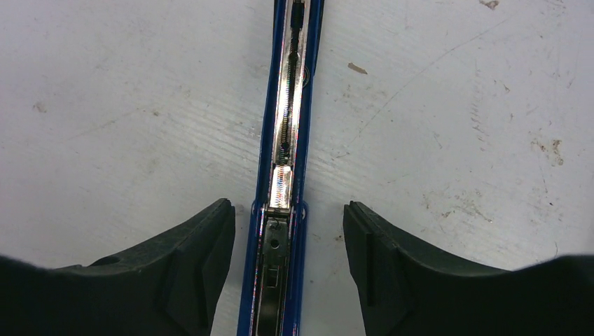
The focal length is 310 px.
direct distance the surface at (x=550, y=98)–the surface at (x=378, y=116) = 10 cm
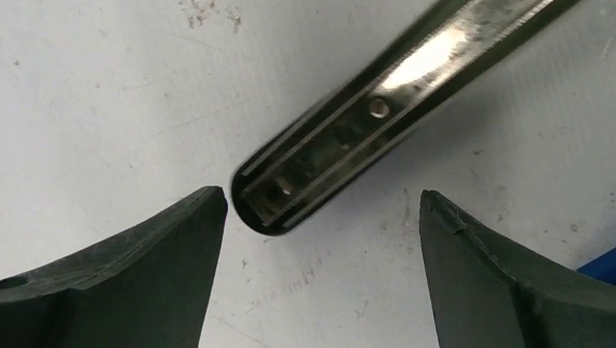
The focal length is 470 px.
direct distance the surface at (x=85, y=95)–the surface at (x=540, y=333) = 20 cm
